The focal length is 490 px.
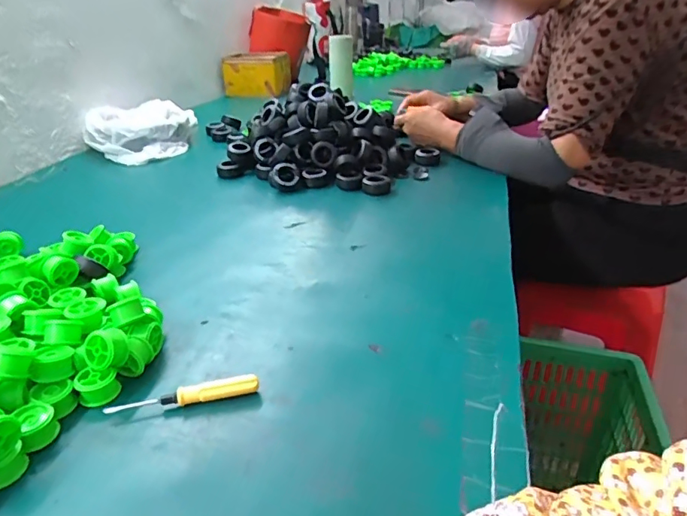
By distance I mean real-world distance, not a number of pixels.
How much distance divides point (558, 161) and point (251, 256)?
0.56 meters

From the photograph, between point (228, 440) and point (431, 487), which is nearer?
point (431, 487)

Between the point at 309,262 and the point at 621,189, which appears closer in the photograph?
the point at 309,262

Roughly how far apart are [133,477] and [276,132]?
0.75 m

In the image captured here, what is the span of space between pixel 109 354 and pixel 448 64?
7.602ft

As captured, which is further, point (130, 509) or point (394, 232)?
point (394, 232)

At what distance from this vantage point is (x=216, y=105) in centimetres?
166.8

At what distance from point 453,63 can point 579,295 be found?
1692 millimetres

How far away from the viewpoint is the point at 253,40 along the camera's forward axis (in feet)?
6.30

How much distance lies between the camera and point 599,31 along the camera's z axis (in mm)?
771

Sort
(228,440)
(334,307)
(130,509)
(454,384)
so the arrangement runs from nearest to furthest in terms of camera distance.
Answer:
1. (130,509)
2. (228,440)
3. (454,384)
4. (334,307)

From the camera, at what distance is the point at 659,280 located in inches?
37.20

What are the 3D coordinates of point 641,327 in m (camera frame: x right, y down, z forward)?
(0.625, 0.146, 1.028)

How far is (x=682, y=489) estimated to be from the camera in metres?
0.23

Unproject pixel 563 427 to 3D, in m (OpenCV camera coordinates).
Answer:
(0.437, 0.337, 0.974)

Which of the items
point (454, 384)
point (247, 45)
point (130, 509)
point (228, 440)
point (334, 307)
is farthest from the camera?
point (247, 45)

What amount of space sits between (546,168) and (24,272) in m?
0.79

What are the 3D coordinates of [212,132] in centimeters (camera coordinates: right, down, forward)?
(-32.1, -30.8, 120.1)

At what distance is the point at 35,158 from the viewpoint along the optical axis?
1.01 m

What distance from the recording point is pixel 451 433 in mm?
389

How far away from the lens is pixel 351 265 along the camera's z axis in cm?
63.2

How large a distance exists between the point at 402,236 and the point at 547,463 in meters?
0.76

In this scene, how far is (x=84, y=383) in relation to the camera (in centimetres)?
41.7
